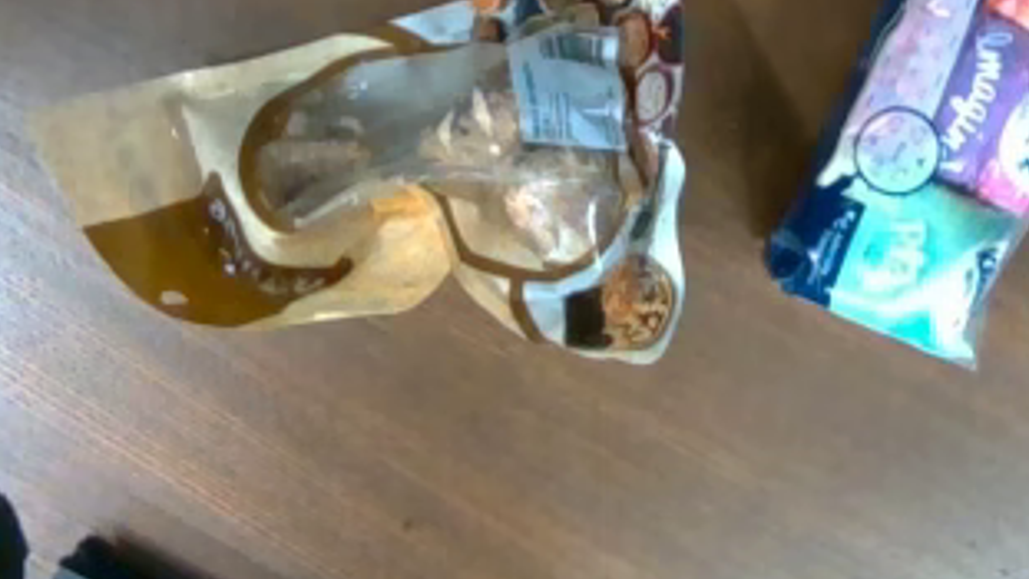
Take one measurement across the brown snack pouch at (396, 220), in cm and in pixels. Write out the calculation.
Real span ~ 17.6 cm
Endpoints: (137, 291), (674, 146)
Apparent span = sqrt((674 - 137)**2 + (291 - 146)**2) = 556 px
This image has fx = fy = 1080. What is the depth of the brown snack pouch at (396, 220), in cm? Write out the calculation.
Distance = focal length * real span / apparent span = 1080 * 17.6 / 556 = 34.2 cm
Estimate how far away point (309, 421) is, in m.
0.41
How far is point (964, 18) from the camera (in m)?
0.32
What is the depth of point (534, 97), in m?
0.35
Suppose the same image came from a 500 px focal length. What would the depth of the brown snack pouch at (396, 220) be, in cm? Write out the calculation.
Distance = focal length * real span / apparent span = 500 * 17.6 / 556 = 15.8 cm
